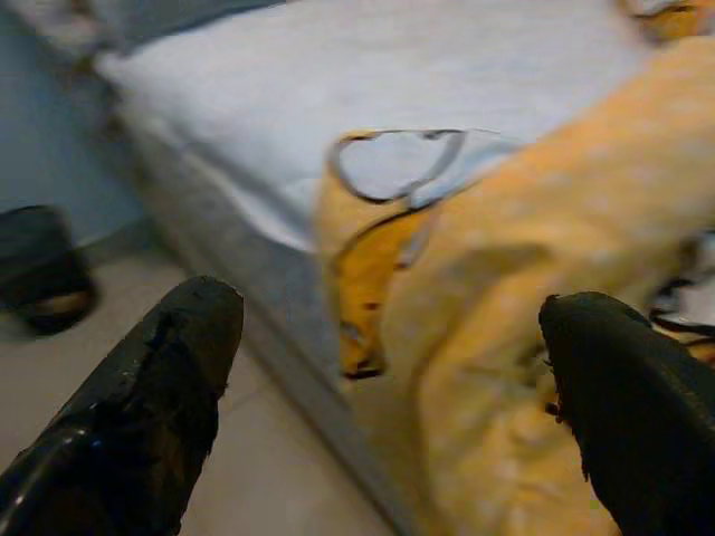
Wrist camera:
(1) Which is closer to where the photo was taken from, pixel (x=418, y=214) or pixel (x=592, y=197)?
(1) pixel (x=418, y=214)
(2) pixel (x=592, y=197)
Solution: (2)
(2) Which would the camera see as farther away: pixel (x=474, y=499) or pixel (x=181, y=150)?
(1) pixel (x=474, y=499)
(2) pixel (x=181, y=150)
Solution: (2)
(3) Please compare pixel (x=589, y=204) and pixel (x=280, y=86) and say which is nearer to the camera.
(1) pixel (x=589, y=204)
(2) pixel (x=280, y=86)
Solution: (1)
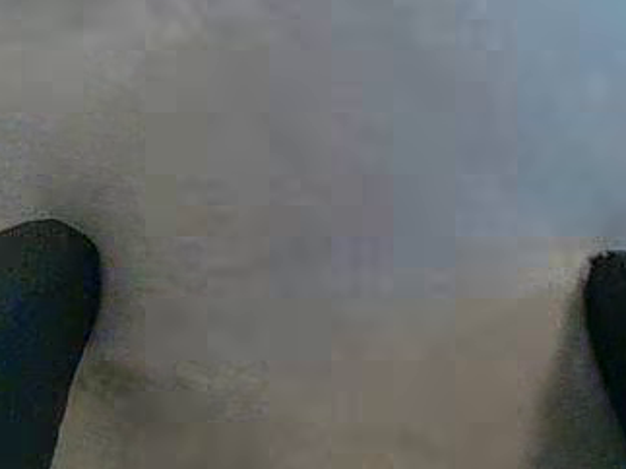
(4) Which would the camera see as farther away: pixel (x=549, y=121) or pixel (x=22, y=305)?
(1) pixel (x=549, y=121)
(2) pixel (x=22, y=305)
Solution: (1)
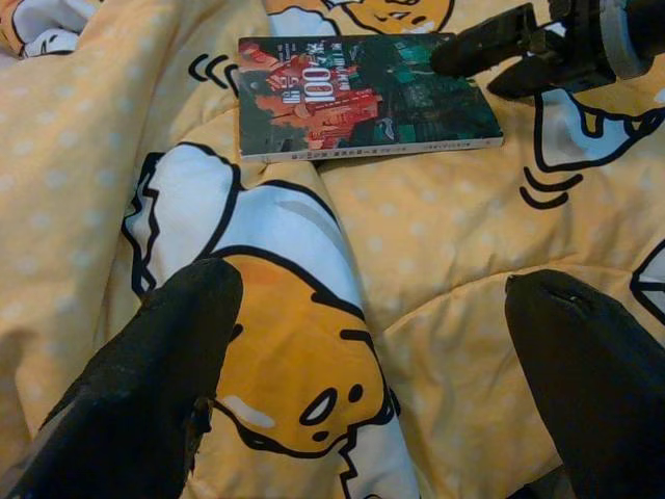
(5) Which would the camera see as farther away: pixel (x=74, y=386) or pixel (x=454, y=222)?
(1) pixel (x=454, y=222)
(2) pixel (x=74, y=386)
Solution: (1)
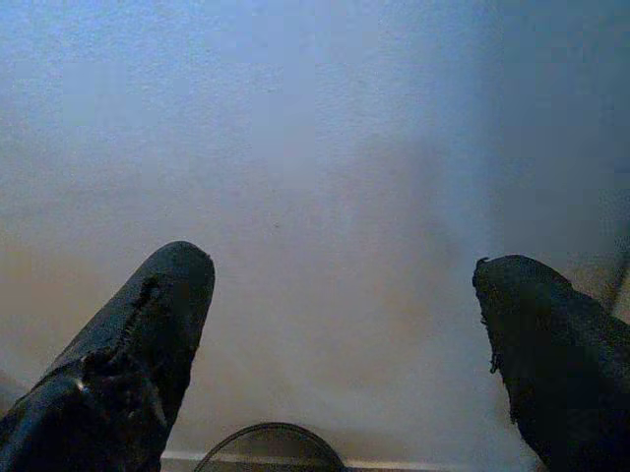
(6) Which would the camera see as farther away: pixel (x=226, y=177) or pixel (x=127, y=378)?
(1) pixel (x=226, y=177)
(2) pixel (x=127, y=378)
Solution: (1)
